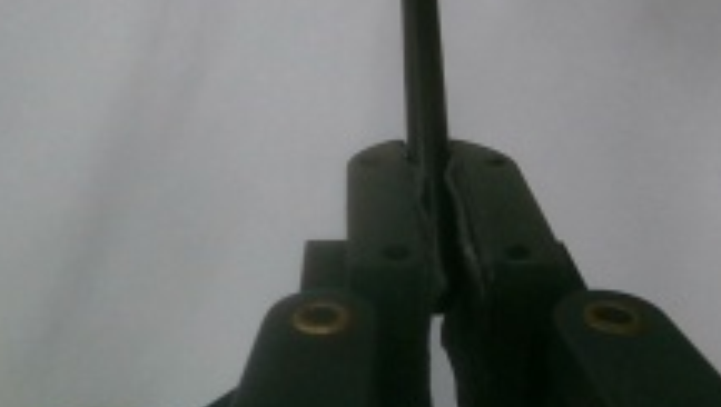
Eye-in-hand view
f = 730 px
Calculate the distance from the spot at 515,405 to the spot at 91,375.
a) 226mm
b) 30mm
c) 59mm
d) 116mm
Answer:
d)
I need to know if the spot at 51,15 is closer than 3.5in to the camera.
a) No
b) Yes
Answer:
a)
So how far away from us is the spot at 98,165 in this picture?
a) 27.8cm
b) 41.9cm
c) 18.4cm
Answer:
c)
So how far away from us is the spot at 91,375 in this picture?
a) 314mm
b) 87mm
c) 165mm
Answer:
c)
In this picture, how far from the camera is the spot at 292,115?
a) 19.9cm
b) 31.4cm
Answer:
a)
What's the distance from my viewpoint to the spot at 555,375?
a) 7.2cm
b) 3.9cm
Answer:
a)
